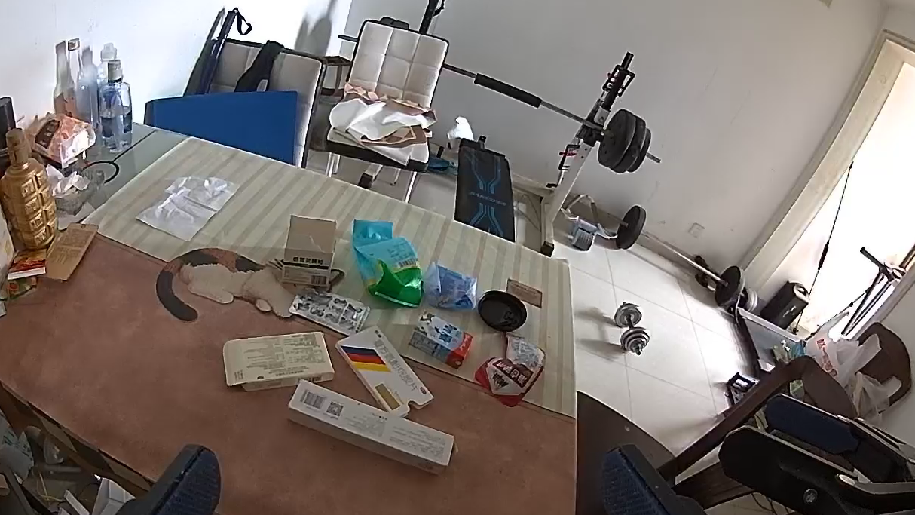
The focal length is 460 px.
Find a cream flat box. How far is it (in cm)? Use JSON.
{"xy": [276, 359], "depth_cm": 59.9}
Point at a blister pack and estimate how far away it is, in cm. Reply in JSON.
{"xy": [328, 310], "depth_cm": 70.4}
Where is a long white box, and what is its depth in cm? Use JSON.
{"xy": [371, 436], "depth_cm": 53.9}
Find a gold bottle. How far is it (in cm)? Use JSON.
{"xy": [26, 197], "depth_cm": 52.4}
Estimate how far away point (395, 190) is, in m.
2.355
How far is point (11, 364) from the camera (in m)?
0.468
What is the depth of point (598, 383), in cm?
178.2
